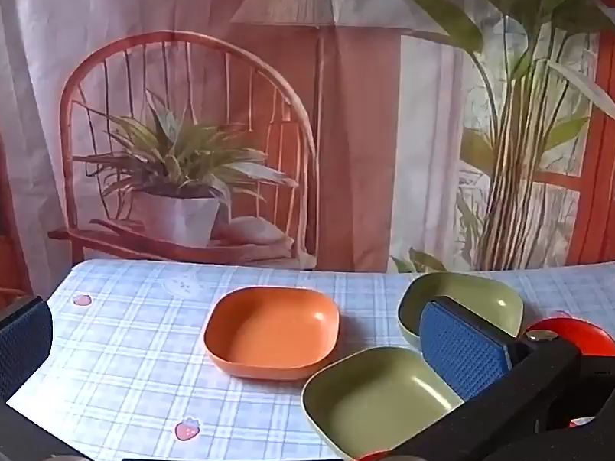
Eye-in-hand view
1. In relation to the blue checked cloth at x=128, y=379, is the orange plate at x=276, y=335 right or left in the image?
right
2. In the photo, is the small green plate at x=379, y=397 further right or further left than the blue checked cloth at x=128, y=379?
right
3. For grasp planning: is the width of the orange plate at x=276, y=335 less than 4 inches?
nope
